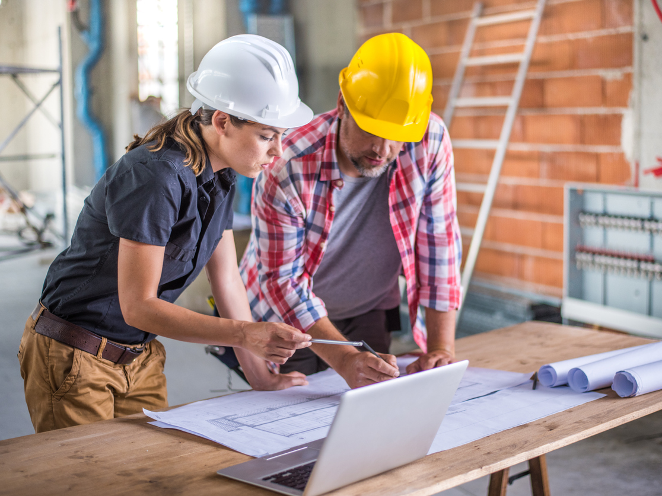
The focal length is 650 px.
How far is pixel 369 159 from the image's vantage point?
5.56 feet

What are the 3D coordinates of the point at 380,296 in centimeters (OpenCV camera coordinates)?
(16, 15, 207)

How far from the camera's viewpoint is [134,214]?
1.21 meters

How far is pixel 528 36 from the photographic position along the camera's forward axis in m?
3.91

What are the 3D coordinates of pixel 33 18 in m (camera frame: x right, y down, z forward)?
(-1.87, -1.44, 4.15)

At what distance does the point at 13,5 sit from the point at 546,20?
3.21 meters

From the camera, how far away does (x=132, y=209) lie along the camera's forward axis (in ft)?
3.99

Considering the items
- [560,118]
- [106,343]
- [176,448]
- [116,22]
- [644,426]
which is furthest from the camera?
[116,22]

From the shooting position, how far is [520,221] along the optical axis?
13.5 feet

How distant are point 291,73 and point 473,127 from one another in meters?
3.16

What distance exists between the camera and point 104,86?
4.46 meters

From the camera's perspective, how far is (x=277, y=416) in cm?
135

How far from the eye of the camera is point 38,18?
418 cm

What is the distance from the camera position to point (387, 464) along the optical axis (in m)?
1.06

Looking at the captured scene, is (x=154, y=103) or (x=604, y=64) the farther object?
(x=154, y=103)

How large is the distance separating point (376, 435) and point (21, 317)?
4073 millimetres

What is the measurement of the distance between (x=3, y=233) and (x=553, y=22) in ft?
12.0

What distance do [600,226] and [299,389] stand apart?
2.30m

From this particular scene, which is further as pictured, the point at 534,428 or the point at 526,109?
the point at 526,109

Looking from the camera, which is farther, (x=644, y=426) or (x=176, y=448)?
(x=644, y=426)

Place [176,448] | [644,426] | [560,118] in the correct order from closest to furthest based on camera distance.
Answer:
[176,448], [644,426], [560,118]

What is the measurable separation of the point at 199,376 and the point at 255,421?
279cm

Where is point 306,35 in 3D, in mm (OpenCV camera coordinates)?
(-201, -1743, 5350)
